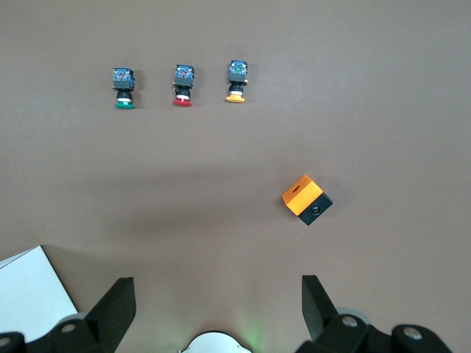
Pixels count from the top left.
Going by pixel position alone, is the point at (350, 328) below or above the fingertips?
below
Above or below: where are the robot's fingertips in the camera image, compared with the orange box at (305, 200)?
below
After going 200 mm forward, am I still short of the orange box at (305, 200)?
yes
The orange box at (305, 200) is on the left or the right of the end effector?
right
